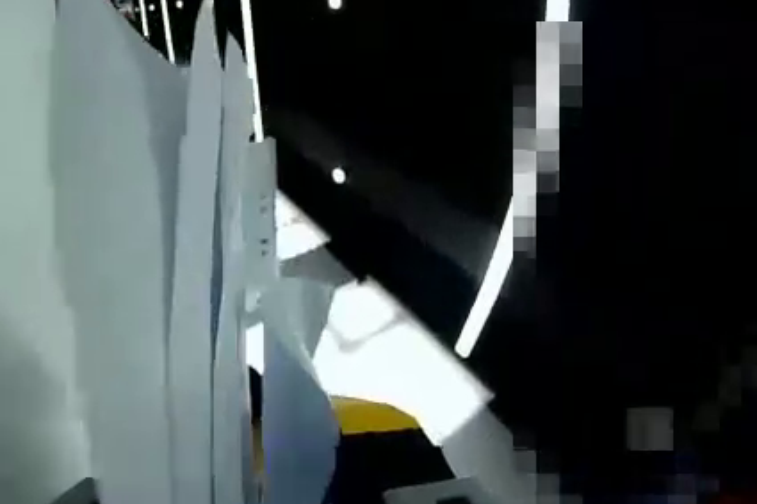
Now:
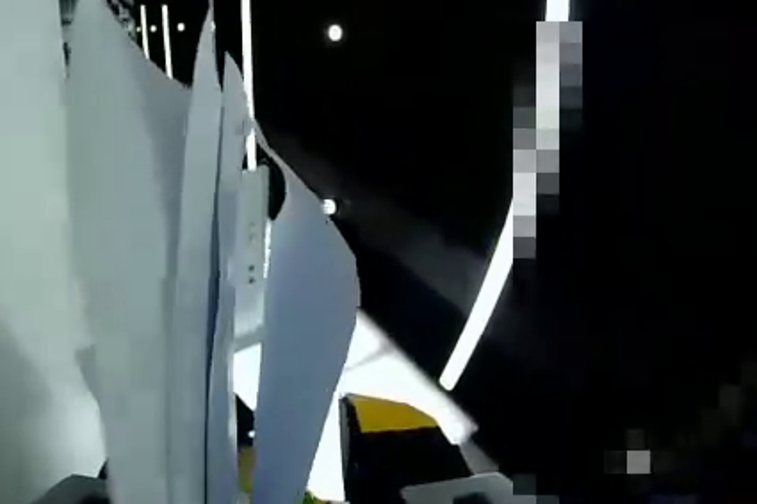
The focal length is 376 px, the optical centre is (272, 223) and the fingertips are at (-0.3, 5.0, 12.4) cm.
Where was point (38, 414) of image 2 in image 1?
[49, 413]
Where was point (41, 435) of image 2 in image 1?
[53, 435]
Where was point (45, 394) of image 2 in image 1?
[55, 393]
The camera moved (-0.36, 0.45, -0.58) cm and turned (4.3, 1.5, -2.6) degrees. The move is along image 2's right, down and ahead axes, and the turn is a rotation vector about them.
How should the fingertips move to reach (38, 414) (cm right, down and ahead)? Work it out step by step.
Same point in image 1: (49, 413)
Lens distortion: too large to triangulate
Depth ≈ 13.8 cm
Right of the camera ≈ -11.4 cm
Down from the camera ≈ 9.2 cm
Offset = (right, down, depth) - fingertips = (-11.4, 9.2, 13.8) - (-0.3, 5.0, 12.4) = (-11.1, 4.2, 1.4) cm
Between the fingers? no
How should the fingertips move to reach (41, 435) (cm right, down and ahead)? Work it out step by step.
Same point in image 1: (53, 435)
Lens distortion: too large to triangulate
Depth ≈ 13.0 cm
Right of the camera ≈ -10.8 cm
Down from the camera ≈ 9.9 cm
Offset = (right, down, depth) - fingertips = (-10.8, 9.9, 13.0) - (-0.3, 5.0, 12.4) = (-10.5, 4.9, 0.6) cm
Between the fingers? no
